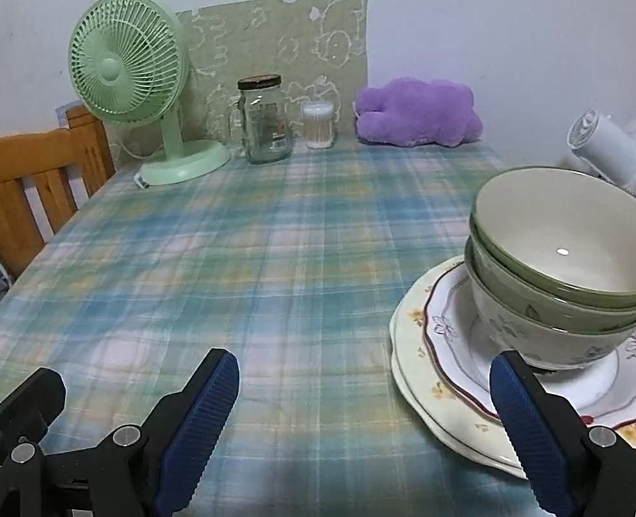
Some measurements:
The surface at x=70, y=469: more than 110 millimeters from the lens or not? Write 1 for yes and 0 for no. 0
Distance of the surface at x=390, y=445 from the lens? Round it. About 23 centimeters.
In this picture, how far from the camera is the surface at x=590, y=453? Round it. About 6 centimeters.
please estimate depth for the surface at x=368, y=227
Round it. About 45 centimeters.
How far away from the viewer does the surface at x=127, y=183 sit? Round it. About 65 centimeters.
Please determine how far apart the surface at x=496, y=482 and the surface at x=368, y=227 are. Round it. About 31 centimeters.
